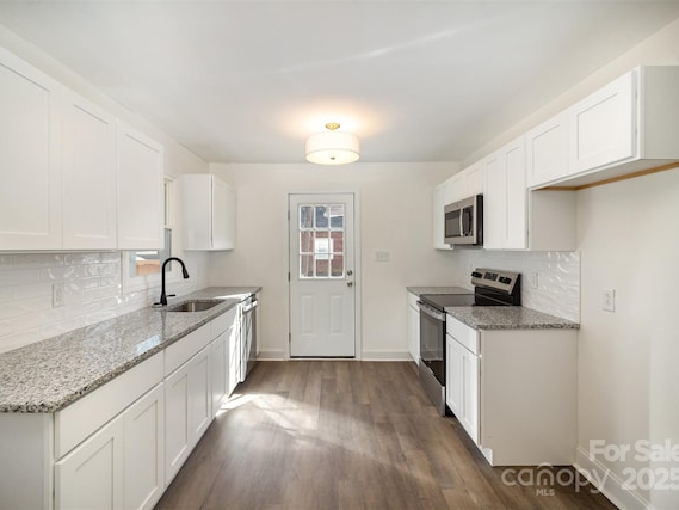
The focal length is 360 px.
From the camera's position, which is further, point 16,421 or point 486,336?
point 486,336

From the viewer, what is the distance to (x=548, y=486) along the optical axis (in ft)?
6.94

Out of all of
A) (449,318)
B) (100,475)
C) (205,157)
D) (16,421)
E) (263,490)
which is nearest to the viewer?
(16,421)

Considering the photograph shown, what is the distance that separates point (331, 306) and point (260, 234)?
1.23 m

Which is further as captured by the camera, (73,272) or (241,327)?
(241,327)

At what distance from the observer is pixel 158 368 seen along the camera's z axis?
1793 mm

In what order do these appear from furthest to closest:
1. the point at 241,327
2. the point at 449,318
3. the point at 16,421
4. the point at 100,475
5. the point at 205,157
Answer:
the point at 205,157 → the point at 241,327 → the point at 449,318 → the point at 100,475 → the point at 16,421

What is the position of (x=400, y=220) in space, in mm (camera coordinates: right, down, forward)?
(740, -423, 4404)

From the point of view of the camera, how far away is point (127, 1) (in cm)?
146

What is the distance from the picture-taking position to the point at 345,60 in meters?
1.92

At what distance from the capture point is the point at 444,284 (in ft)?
14.4

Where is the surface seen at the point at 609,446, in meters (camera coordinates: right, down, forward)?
(1.50, 1.06, 2.03)

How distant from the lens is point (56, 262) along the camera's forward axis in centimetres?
192

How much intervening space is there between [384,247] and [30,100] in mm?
3538

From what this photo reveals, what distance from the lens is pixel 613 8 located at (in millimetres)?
1555

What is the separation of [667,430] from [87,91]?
11.9 ft

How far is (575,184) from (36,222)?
8.90ft

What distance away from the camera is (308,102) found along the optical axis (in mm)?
2462

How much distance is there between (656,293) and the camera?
1736 mm

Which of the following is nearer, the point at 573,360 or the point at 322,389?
the point at 573,360

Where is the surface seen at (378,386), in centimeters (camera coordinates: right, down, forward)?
(39, 131, 357)

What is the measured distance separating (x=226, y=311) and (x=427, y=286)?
2.50 metres

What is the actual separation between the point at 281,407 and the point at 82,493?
191 centimetres
